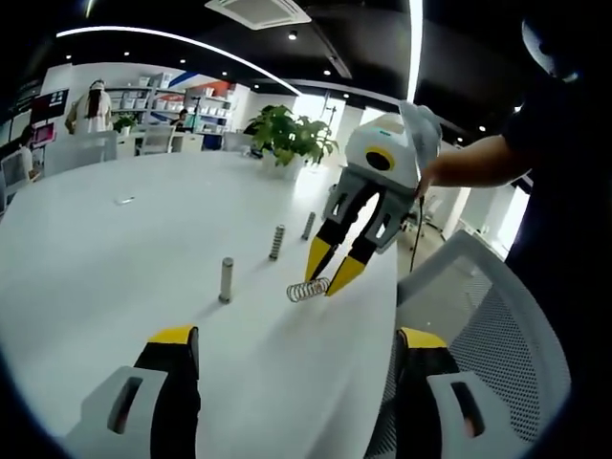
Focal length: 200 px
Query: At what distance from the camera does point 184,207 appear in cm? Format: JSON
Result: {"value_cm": 38.9}
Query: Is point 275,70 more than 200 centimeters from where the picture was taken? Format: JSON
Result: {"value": true}
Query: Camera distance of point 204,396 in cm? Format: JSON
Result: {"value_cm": 11.4}
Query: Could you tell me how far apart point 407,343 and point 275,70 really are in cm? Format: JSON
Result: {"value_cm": 631.1}
